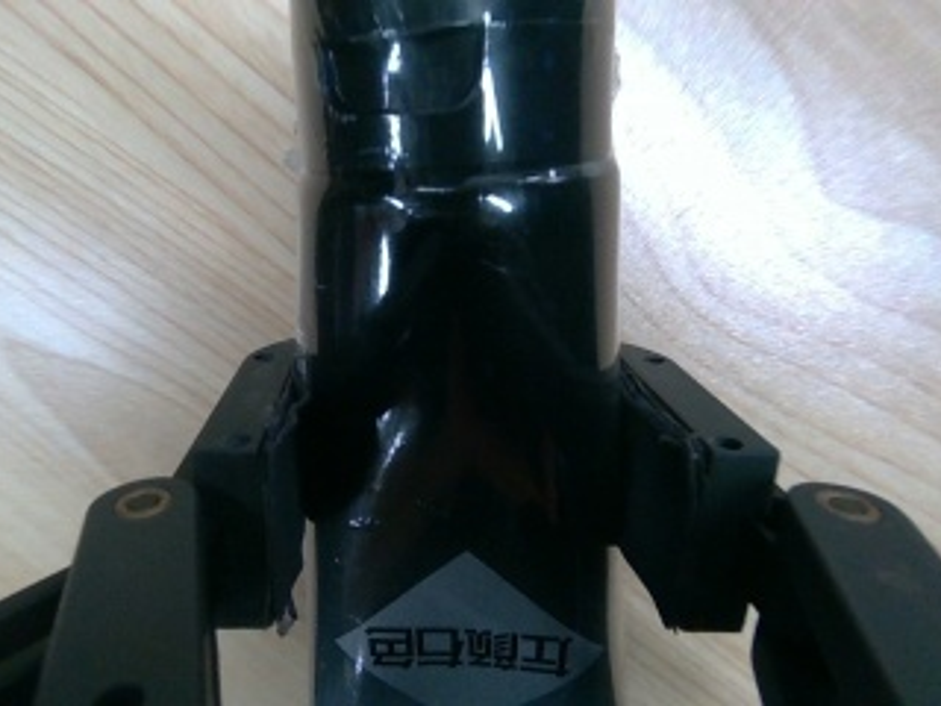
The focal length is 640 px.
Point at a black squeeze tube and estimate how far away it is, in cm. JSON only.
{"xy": [454, 428], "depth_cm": 7.7}
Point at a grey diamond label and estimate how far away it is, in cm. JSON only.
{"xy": [463, 642], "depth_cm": 8.0}
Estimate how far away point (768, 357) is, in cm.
11.8
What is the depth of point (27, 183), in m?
0.125
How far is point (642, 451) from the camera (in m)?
0.082
